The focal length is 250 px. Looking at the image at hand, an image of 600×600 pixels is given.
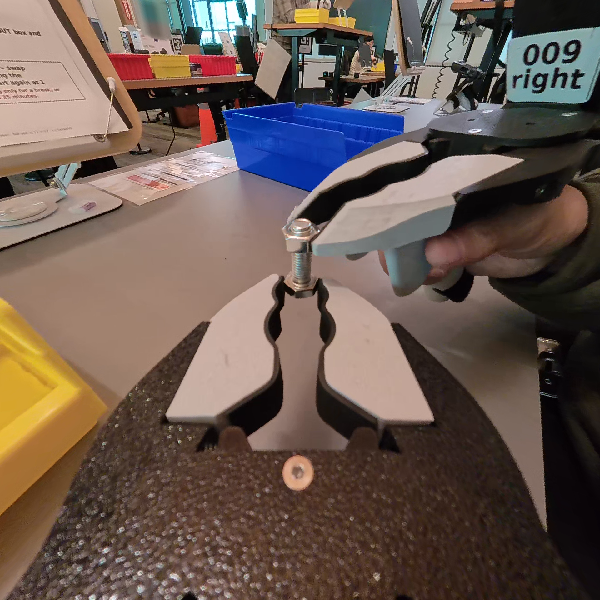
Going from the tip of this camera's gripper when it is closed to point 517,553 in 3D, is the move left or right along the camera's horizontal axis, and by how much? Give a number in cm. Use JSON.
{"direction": "right", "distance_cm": 3.5}

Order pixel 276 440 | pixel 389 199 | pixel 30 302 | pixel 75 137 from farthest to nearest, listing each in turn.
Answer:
pixel 75 137 > pixel 30 302 > pixel 276 440 > pixel 389 199

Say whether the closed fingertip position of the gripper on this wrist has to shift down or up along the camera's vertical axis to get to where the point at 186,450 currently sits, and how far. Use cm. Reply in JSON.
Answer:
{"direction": "down", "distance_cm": 4.4}

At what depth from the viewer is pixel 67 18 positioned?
0.985ft

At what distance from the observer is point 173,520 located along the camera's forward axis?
0.043m

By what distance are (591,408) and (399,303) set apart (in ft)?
0.533

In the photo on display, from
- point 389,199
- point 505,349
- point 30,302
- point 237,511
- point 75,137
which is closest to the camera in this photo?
point 237,511

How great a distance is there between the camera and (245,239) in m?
0.343

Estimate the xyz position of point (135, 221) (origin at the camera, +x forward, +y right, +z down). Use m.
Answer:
(0.376, -0.246, -0.117)

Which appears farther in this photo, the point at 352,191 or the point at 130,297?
the point at 130,297

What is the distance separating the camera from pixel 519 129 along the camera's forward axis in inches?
4.62

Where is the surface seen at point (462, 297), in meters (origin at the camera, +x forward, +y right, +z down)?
(0.190, 0.123, -0.002)

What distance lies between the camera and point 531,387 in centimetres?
19.2

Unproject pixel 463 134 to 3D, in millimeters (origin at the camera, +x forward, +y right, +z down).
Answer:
(128, 83, -84)

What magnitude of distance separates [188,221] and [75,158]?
0.142m

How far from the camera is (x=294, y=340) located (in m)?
0.222

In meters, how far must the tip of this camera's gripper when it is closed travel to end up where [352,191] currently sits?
0.054

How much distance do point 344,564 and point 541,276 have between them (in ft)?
0.708

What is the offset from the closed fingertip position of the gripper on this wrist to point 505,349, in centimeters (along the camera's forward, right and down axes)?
(7.4, 17.7, 5.3)

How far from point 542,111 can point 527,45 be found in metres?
0.031

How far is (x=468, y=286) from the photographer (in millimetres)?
185

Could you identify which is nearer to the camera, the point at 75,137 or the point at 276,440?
the point at 276,440

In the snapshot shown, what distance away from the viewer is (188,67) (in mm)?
1638

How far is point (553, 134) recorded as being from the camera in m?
0.107

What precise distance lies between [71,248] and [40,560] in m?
0.387

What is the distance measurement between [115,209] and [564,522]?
603mm

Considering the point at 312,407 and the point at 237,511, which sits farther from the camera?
the point at 312,407
